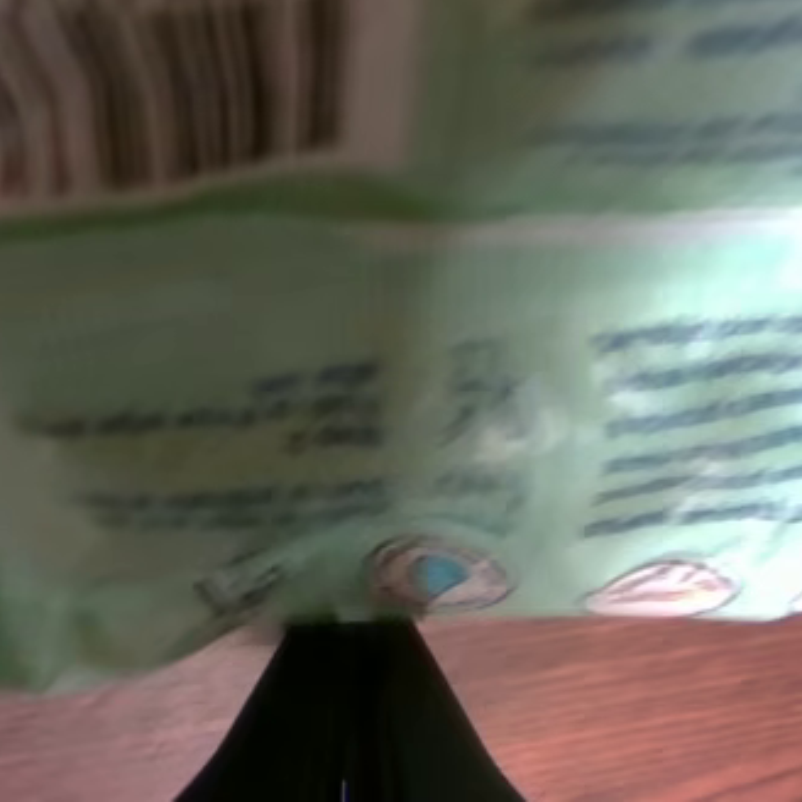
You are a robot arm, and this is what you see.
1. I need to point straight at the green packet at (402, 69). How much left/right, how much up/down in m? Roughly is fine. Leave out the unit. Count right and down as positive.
(+0.00, -0.07)
